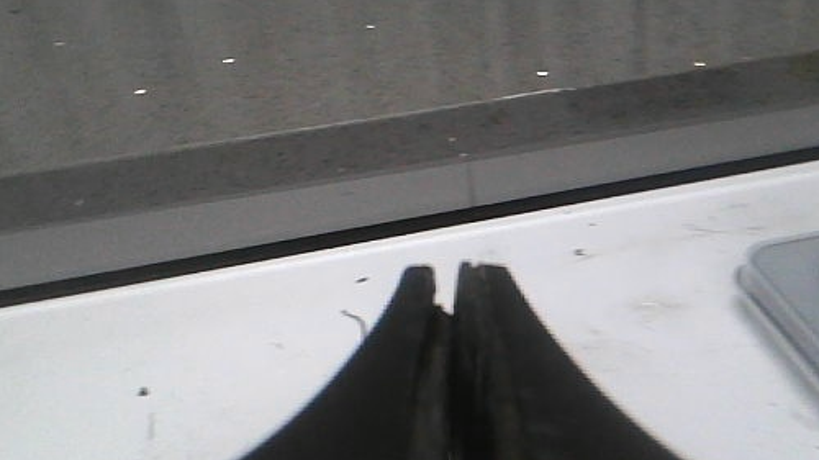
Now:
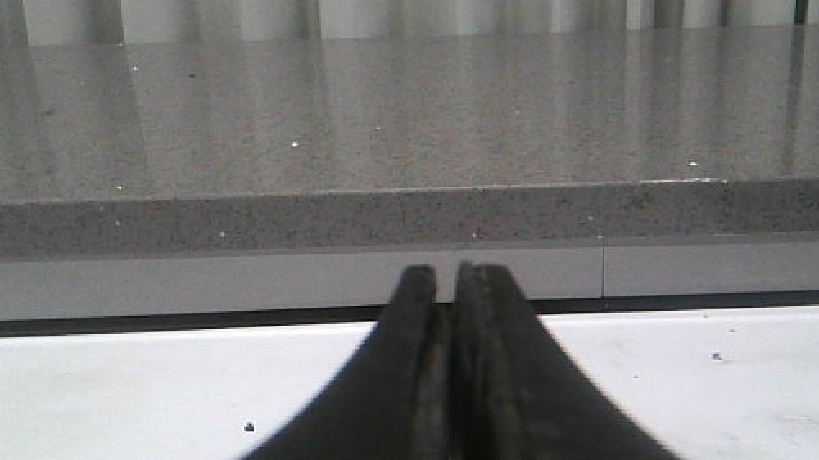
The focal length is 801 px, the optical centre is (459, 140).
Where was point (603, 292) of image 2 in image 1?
[470, 203]
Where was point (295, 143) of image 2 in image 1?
[140, 90]
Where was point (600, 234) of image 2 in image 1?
[462, 153]
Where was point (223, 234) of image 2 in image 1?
[77, 205]
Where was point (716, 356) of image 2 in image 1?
[579, 252]
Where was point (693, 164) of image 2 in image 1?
[542, 73]
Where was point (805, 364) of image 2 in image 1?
[655, 249]
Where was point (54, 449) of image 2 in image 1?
out of view
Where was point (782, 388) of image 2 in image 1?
[636, 277]
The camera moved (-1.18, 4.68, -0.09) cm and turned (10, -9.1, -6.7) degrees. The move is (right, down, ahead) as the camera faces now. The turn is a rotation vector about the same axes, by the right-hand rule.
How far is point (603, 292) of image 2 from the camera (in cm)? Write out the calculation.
Match in image 1: (470, 203)
Lens distortion: small
Corrected for the turn = (470, 203) rotated by (-10, 9.1, 6.7) degrees = (585, 358)
Disparity in y = 358 - 292 = 66 px
Pixels from centre = 358 - 140 = 218 px
Depth = (focal length * move down - pixels from centre * move ahead) / disparity = (801 * 4.68 - 218 * (-0.09)) / 66 = (3748.68 - (-19.62)) / 66 = 3768.3 / 66 = 57.1 cm
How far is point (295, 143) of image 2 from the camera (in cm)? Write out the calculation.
Match in image 1: (140, 90)
Lens distortion: small
Corrected for the turn = (140, 90) rotated by (-10, 9.1, 6.7) degrees = (279, 201)
Disparity in y = 201 - 143 = 58 px
Pixels from centre = 201 - 140 = 61 px
Depth = (focal length * move down - pixels from centre * move ahead) / disparity = (801 * 4.68 - 61 * (-0.09)) / 58 = (3748.68 - (-5.49)) / 58 = 3754.17 / 58 = 64.7 cm
